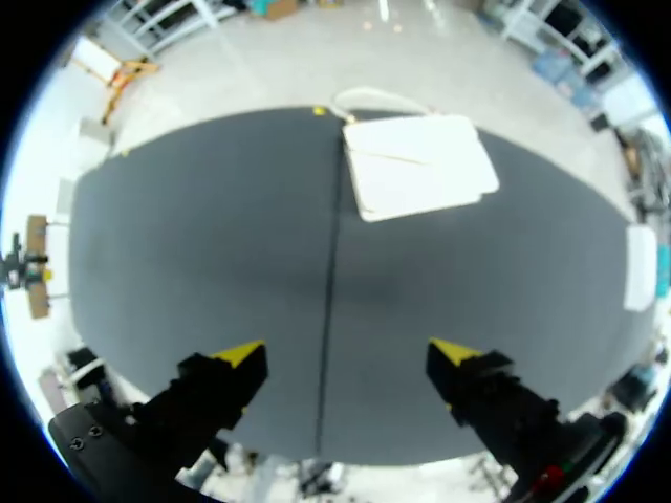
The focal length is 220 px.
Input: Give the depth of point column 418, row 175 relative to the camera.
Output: ~248 millimetres
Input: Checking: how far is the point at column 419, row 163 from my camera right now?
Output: ~248 millimetres
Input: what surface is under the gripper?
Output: A dark grey tabletop
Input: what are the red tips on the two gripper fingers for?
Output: The finger tips are yellow, not red, and the photo doesn't show what they're for.
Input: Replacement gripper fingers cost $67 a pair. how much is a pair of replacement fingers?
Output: $67
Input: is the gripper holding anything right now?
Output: No, it's empty
